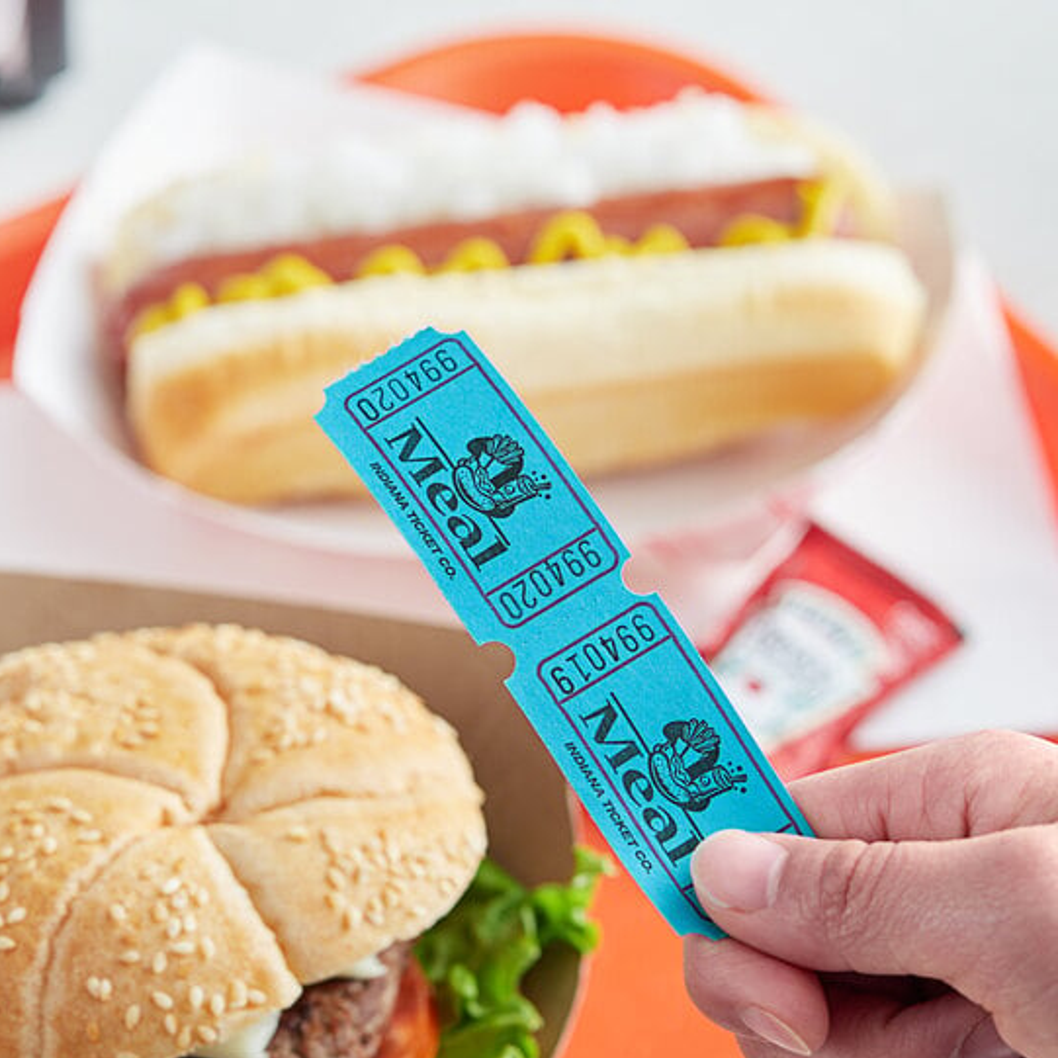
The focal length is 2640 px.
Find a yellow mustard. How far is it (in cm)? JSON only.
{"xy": [493, 257], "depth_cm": 53.1}
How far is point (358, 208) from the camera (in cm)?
53.5
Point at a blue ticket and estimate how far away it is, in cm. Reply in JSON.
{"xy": [558, 613], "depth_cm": 30.7}
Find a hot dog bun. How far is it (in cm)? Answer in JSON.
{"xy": [525, 276], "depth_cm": 52.6}
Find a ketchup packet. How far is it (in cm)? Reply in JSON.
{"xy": [824, 650], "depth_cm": 47.8}
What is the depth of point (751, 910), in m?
0.309
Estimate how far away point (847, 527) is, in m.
0.516
